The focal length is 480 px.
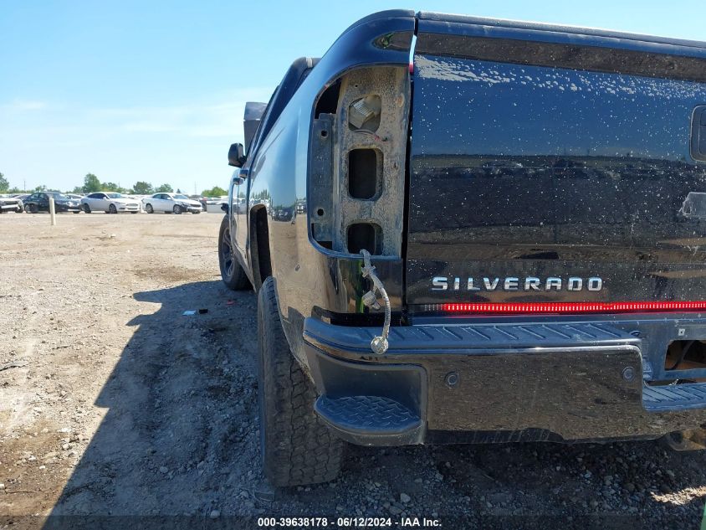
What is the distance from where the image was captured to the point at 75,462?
100 inches

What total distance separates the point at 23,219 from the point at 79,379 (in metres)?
22.5

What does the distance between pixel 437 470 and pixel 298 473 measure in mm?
768

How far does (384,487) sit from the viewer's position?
2.34 m

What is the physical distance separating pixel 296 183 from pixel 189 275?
248 inches

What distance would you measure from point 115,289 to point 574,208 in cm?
623

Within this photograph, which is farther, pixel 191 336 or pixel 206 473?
pixel 191 336

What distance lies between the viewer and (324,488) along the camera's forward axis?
7.56ft

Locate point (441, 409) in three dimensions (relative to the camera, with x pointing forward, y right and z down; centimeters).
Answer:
(152, 28, 46)

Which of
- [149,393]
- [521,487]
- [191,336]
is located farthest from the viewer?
[191,336]

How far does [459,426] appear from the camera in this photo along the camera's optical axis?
1.55 meters

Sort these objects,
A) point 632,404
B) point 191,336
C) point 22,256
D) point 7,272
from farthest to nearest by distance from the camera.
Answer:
point 22,256, point 7,272, point 191,336, point 632,404

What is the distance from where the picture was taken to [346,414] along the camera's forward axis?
153 cm

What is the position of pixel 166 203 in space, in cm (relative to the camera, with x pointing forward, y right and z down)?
(3392, -1318, -436)

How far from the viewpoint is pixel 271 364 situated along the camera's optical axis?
2.09 metres

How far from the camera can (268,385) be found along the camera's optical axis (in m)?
2.08

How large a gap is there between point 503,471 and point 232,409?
1682 mm

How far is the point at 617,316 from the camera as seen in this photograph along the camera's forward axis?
1803 mm

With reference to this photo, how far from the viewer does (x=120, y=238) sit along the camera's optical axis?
43.5ft

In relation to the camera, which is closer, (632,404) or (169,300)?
(632,404)

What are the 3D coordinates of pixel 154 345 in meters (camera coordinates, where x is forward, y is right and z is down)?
(4.28, -1.76, 0.71)

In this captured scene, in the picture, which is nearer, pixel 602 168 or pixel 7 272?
pixel 602 168

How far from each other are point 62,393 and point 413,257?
295 centimetres
